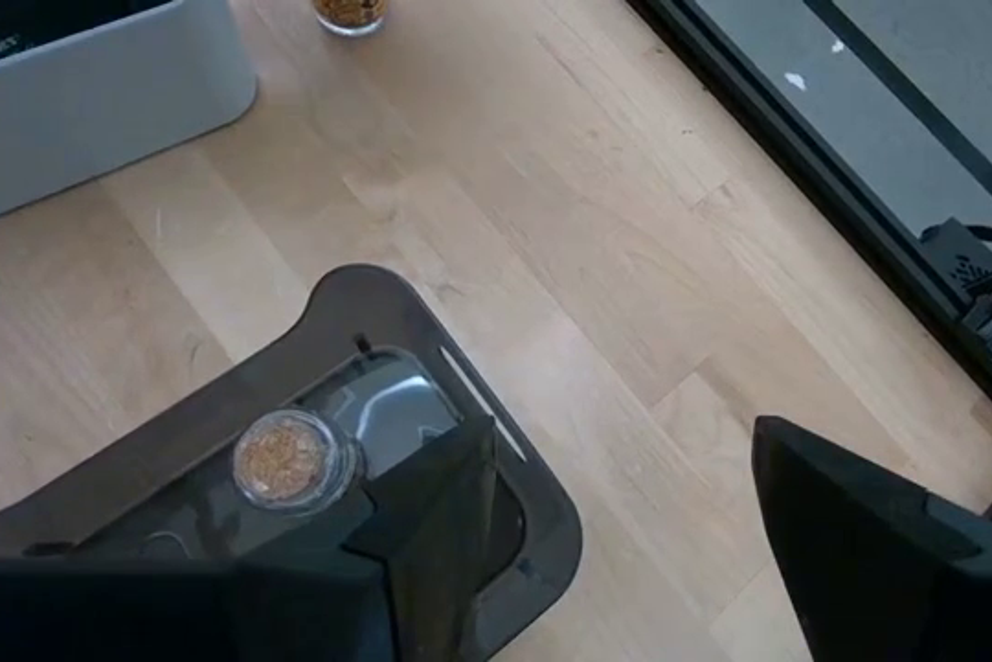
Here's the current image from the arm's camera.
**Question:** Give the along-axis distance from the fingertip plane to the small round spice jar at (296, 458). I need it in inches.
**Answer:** About 3.4 in.

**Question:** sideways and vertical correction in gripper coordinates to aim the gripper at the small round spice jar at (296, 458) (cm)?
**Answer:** It's 10.8 cm to the left and 5.9 cm down in the gripper's frame.

